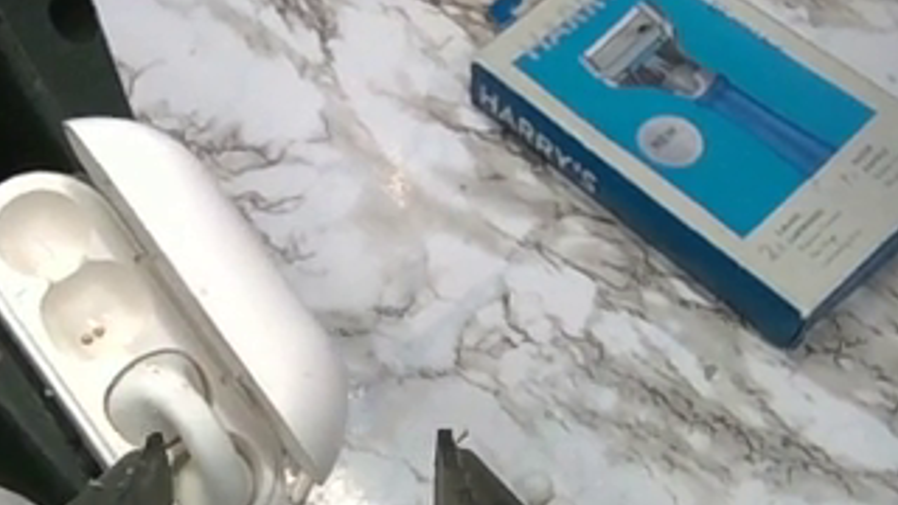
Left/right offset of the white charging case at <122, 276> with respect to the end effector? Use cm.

2.8 centimetres left

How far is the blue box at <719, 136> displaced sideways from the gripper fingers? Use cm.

17.2 centimetres right

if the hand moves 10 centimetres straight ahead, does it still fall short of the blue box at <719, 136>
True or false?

true

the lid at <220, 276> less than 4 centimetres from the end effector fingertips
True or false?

true

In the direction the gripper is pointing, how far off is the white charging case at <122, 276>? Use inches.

about 1.4 inches

